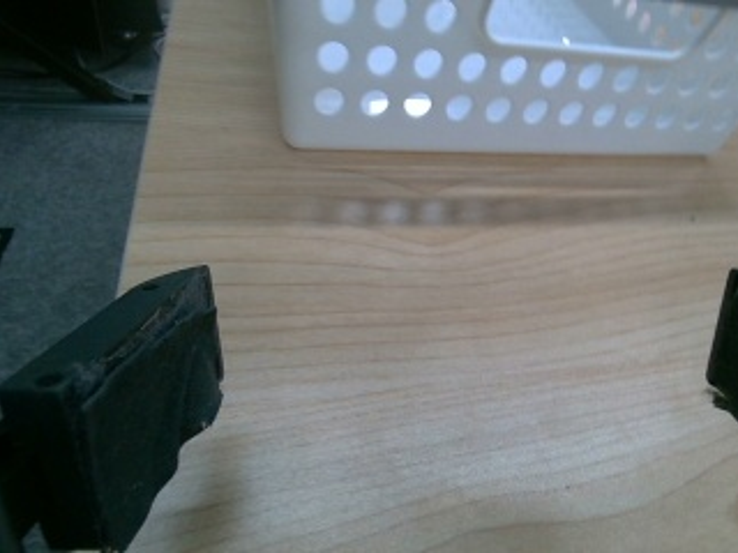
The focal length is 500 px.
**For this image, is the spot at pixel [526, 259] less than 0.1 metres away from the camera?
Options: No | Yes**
No

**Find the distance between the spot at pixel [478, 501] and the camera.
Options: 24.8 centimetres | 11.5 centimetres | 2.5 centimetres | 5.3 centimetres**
11.5 centimetres

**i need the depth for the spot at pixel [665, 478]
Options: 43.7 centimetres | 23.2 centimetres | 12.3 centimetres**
12.3 centimetres

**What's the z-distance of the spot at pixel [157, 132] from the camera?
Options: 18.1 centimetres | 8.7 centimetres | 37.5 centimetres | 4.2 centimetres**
18.1 centimetres

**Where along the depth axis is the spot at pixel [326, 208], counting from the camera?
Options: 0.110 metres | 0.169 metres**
0.169 metres

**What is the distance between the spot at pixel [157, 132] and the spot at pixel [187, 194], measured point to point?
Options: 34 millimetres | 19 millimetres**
34 millimetres

